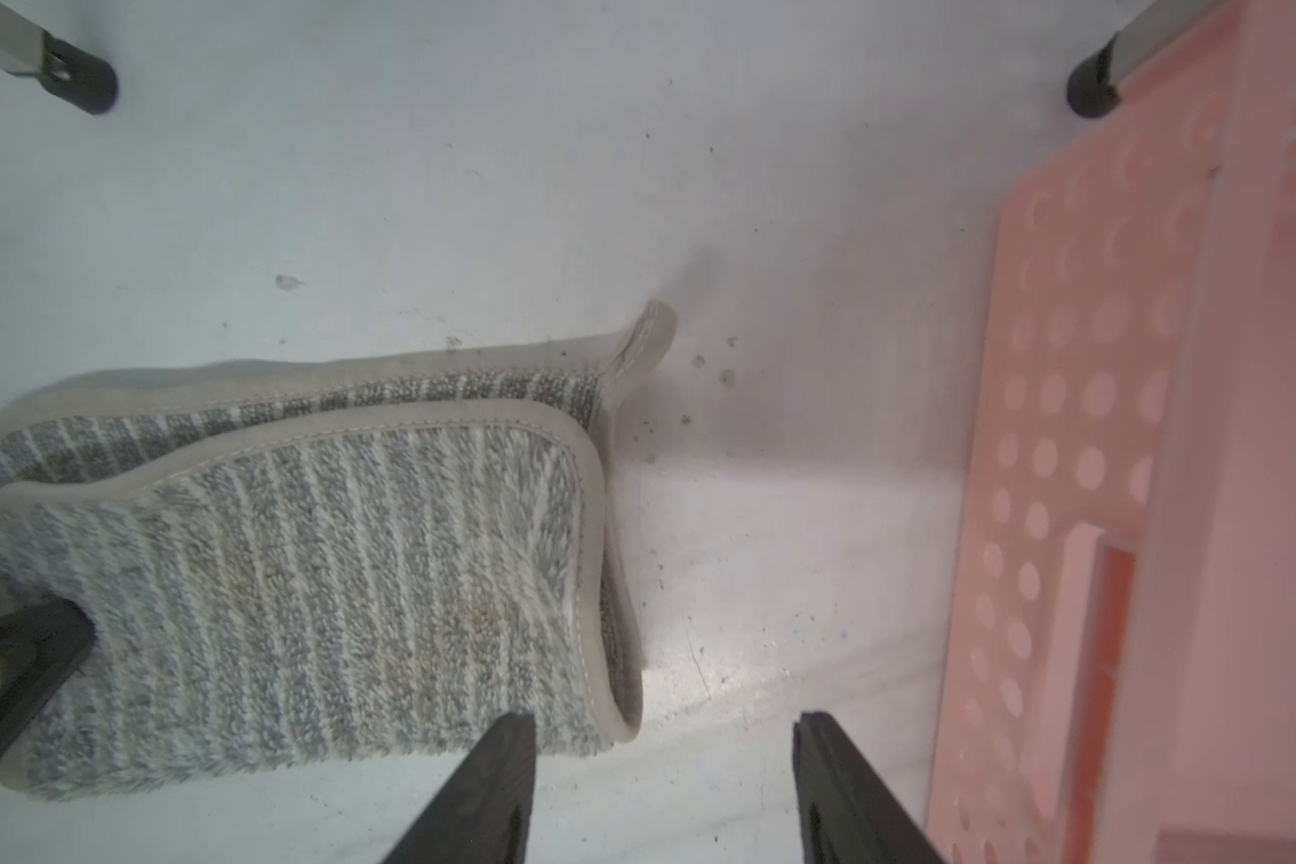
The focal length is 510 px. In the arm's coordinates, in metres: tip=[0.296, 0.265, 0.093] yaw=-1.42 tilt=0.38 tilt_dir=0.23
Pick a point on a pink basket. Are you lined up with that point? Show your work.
Pink basket: at (1254, 478)
Where the gripper would land: (681, 593)
Offset right in the image ≈ 0.182 m
Offset up in the image ≈ 0.039 m
Image right, in the arm's axes = (cos(yaw), sin(yaw)) = (cos(-1.42), sin(-1.42)) = (0.150, -0.989)
Image up, in the arm's axes = (-sin(yaw), cos(yaw)) = (0.989, 0.150)
Move = offset right × image right + offset up × image up = 0.182 × (0.150, -0.989) + 0.039 × (0.989, 0.150) = (0.066, -0.174) m
Target = tip + move = (0.296, 0.265) + (0.066, -0.174) = (0.362, 0.091) m
Distance to move = √(0.066² + (-0.174)²) = 0.186 m
Lined up (within 0.02 m)? 0.186 ≥ 0.02, so no
